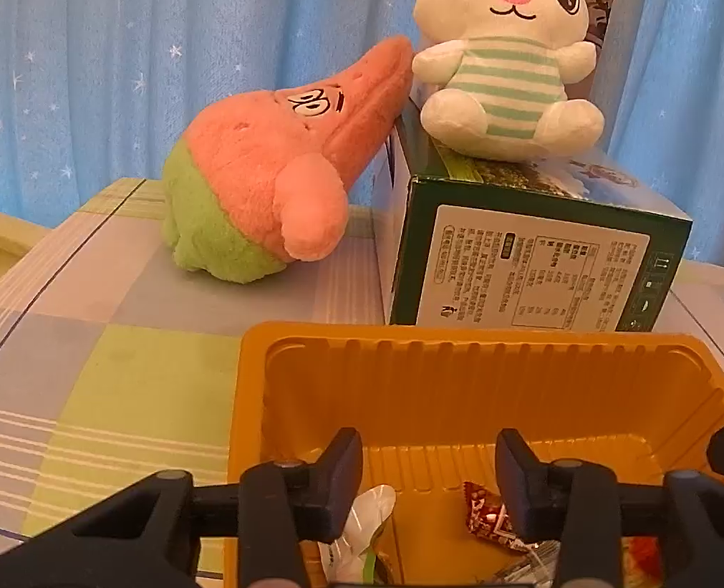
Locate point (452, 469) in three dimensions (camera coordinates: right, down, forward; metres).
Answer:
(0.047, 0.095, 0.276)

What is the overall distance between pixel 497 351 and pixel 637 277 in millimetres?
148

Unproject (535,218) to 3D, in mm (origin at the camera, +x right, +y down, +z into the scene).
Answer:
(106, -48, 317)

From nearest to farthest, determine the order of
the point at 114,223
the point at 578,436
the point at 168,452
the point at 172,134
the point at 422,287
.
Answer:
the point at 168,452
the point at 578,436
the point at 422,287
the point at 114,223
the point at 172,134

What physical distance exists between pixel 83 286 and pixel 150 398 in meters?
0.14

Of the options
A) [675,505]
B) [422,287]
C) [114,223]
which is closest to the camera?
[675,505]

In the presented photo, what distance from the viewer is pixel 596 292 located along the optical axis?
34.5 cm

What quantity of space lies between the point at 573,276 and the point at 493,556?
193 mm

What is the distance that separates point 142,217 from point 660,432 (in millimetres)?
476

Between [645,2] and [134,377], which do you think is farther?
[645,2]

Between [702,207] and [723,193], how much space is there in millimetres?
39

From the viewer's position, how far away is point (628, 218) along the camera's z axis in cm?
31.8

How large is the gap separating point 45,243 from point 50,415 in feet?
0.73

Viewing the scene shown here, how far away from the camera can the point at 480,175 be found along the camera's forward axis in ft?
1.03

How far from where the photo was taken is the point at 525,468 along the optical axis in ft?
0.33

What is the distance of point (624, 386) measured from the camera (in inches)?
11.27

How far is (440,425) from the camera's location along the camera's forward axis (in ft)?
0.93

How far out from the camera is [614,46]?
0.48 metres

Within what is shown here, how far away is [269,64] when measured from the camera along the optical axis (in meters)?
0.67

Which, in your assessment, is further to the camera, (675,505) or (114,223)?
(114,223)

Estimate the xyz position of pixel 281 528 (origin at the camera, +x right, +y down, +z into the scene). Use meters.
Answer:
(-0.013, 0.036, 0.076)

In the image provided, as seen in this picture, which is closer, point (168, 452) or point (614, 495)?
point (614, 495)

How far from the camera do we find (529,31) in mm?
297
